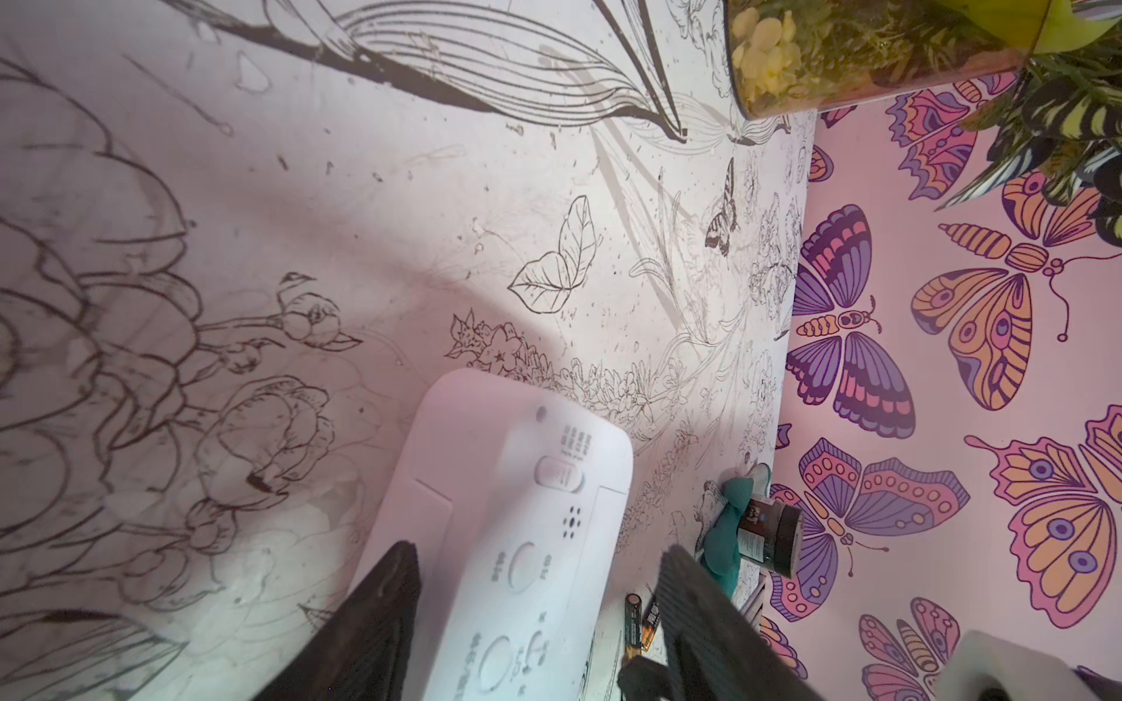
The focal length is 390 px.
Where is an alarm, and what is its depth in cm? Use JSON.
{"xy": [515, 473], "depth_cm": 10.2}
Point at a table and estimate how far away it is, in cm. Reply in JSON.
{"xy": [303, 181], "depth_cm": 10.2}
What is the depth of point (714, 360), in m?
0.355
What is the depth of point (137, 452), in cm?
8.3
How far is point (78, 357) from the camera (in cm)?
7.6
